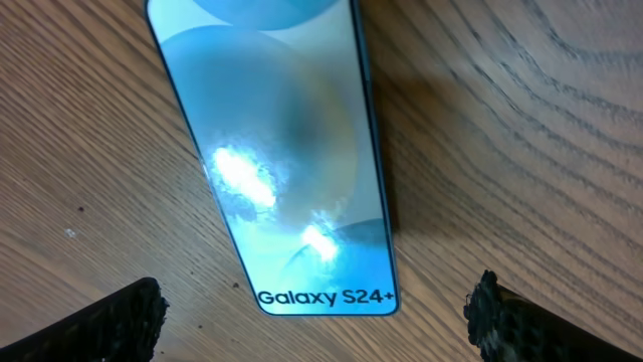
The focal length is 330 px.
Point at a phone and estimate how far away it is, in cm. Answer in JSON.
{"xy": [264, 56], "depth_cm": 11.4}
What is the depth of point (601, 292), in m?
0.14
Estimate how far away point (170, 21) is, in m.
0.11
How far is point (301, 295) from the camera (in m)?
0.16
